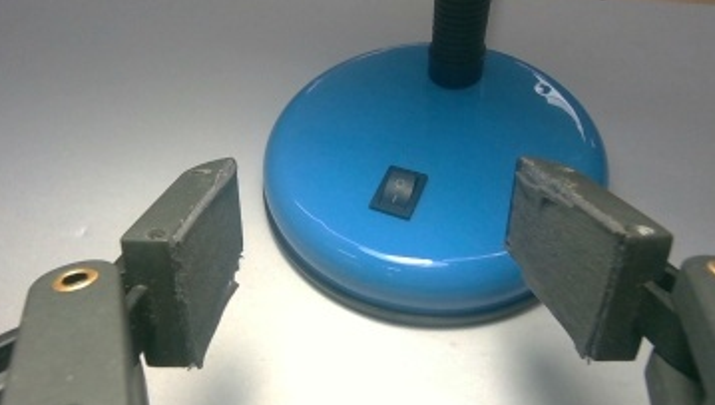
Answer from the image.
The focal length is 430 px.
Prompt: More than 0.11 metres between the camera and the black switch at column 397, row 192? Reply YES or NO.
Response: YES

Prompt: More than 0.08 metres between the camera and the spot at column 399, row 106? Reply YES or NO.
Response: YES

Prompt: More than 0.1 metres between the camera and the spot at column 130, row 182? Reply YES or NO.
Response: YES

